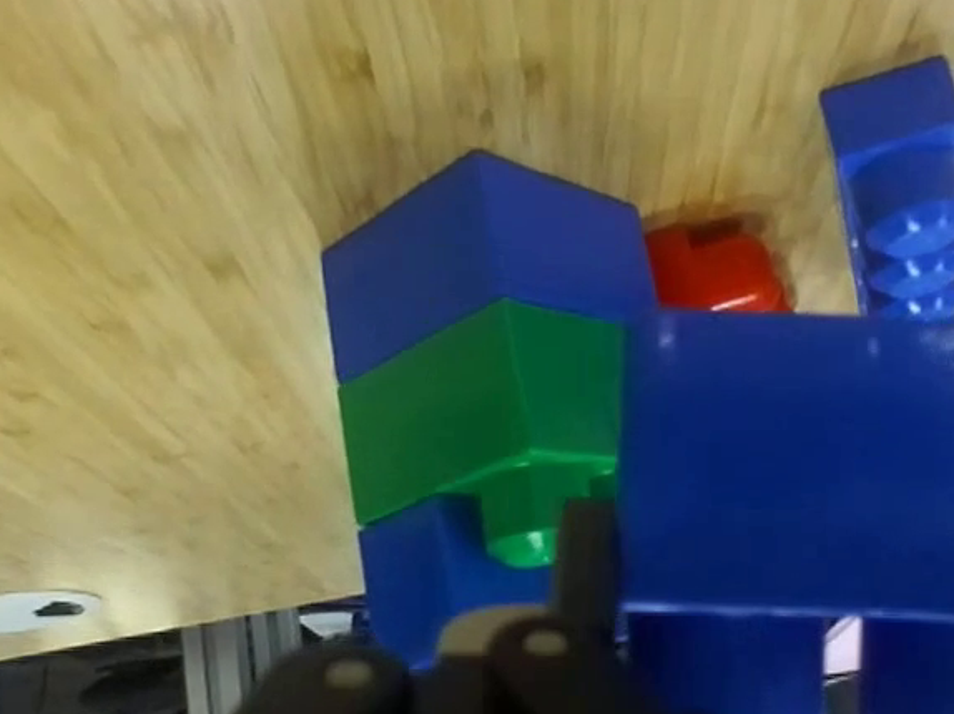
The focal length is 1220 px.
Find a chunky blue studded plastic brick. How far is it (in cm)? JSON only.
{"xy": [875, 464], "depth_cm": 14.2}
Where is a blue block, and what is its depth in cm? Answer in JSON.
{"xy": [497, 236], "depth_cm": 28.6}
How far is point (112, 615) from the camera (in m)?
0.716
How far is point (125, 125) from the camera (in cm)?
25.3
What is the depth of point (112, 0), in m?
0.216
